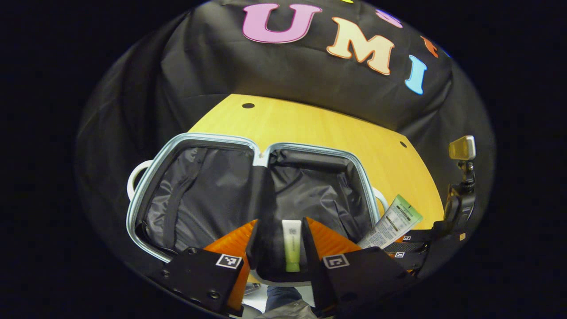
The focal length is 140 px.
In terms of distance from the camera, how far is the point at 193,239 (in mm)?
162

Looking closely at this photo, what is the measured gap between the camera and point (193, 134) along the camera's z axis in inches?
11.21

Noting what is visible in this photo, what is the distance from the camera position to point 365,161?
43.1 cm

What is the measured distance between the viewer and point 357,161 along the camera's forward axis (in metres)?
0.308

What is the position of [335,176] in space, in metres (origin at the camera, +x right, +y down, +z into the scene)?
(0.133, 0.038, 0.338)

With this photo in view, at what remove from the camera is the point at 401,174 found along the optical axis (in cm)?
42.5

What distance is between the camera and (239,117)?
480 millimetres

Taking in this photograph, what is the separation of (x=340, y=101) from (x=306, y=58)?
284 mm

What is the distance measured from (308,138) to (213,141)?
0.297m

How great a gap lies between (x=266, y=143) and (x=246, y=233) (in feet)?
1.075

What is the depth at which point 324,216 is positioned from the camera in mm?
263

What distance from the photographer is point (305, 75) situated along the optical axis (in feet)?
1.642

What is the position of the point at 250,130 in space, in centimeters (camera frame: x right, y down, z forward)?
(-10.2, -11.6, 43.4)

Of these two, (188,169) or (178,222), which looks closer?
(178,222)

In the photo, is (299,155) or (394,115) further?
(394,115)

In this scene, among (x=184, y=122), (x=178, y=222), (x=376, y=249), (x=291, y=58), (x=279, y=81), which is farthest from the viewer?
(x=184, y=122)

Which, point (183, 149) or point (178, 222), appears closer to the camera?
point (178, 222)

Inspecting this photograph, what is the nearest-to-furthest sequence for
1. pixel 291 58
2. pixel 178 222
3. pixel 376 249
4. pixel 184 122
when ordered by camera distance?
1. pixel 376 249
2. pixel 178 222
3. pixel 291 58
4. pixel 184 122

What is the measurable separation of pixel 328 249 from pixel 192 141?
1.137ft

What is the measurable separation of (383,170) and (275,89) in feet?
1.965

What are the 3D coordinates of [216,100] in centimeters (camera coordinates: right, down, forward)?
(-35.0, -37.2, 62.5)

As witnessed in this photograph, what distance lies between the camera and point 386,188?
0.360 m

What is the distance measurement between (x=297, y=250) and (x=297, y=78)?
0.669m
